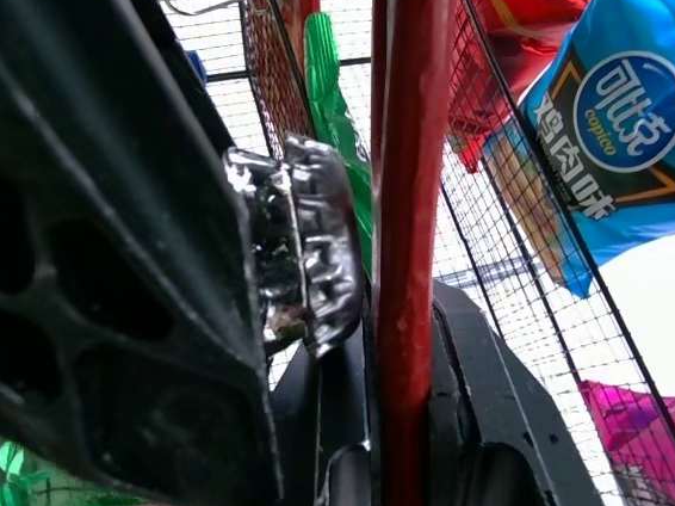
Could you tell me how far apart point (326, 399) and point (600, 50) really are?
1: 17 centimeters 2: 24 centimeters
2
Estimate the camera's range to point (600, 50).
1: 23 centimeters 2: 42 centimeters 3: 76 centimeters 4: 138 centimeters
1
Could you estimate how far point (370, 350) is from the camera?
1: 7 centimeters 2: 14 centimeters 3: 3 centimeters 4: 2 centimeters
1
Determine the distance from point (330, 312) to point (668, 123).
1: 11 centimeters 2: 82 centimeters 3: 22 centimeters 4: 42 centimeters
3
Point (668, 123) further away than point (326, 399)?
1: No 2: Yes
2
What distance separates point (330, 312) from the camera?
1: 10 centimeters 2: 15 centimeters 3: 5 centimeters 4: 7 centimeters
4
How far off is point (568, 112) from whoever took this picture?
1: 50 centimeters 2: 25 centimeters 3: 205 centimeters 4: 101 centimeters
2
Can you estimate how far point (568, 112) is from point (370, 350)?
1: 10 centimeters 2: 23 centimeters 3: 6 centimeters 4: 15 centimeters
2
